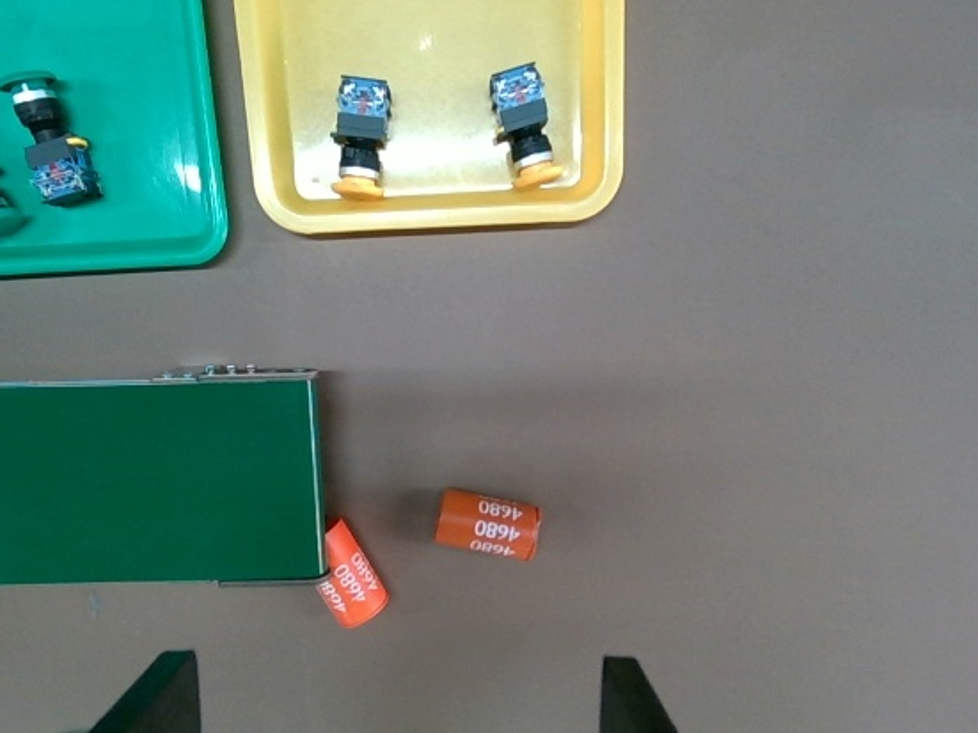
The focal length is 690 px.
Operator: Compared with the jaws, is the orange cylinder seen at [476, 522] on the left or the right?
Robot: right
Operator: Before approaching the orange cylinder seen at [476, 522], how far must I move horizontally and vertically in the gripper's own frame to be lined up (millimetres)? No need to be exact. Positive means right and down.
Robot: [34, 61]
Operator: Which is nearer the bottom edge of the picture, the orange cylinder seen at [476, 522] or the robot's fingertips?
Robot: the robot's fingertips
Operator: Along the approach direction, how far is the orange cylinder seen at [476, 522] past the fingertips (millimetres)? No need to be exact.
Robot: 369
